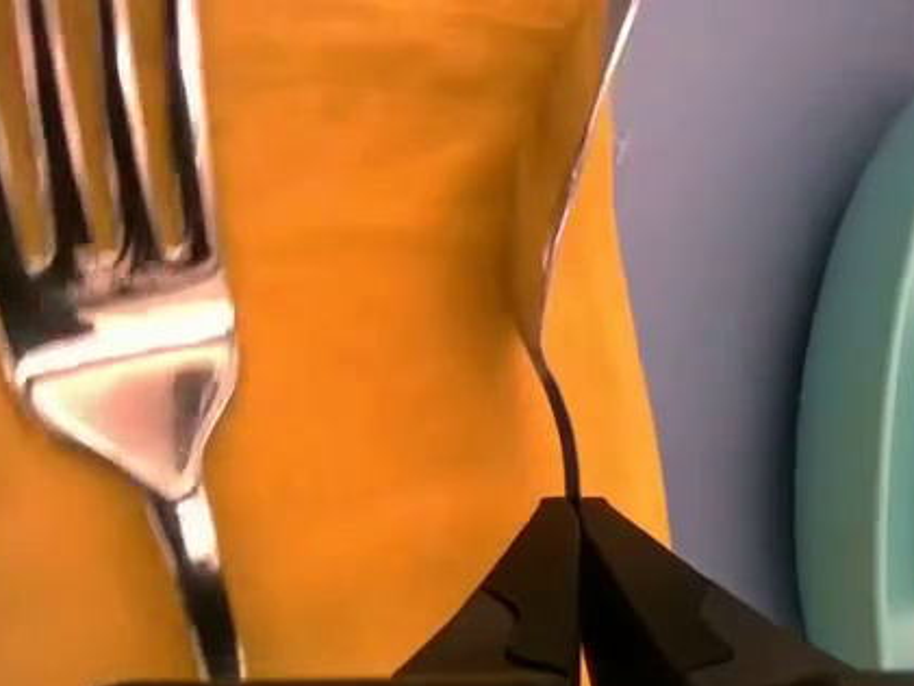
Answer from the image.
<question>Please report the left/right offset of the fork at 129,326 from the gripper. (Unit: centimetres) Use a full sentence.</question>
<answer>The lateral shift required before the jaws line up with the fork at 129,326 is 5.8 cm to the left.</answer>
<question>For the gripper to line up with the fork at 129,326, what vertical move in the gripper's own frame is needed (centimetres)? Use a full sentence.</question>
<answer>In the eye-in-hand camera, the up/down gap between the gripper's aim and the fork at 129,326 is 3.3 cm up.</answer>
